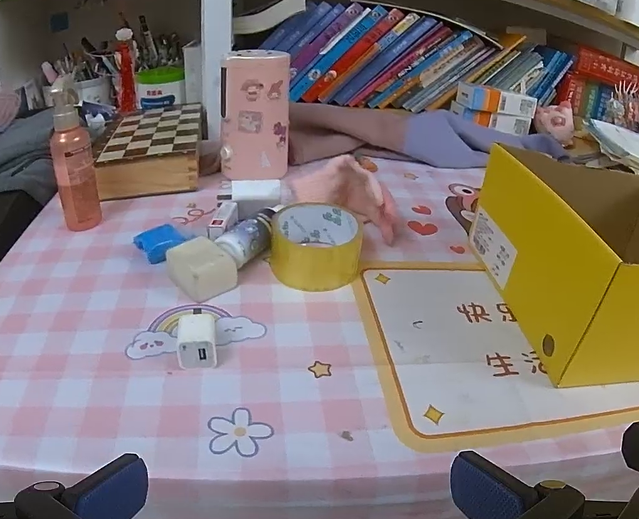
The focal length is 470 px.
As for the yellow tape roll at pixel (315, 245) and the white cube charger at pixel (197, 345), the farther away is the yellow tape roll.
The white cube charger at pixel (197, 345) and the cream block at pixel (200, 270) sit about 82 millimetres from each other.
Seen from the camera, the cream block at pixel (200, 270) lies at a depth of 368 millimetres.
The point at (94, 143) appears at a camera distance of 611 millimetres.
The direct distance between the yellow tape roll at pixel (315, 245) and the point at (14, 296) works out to 283 millimetres.
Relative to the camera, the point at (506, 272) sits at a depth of 415 millimetres.
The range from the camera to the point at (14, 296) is 370 millimetres.
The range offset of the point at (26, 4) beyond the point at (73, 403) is 427 millimetres.
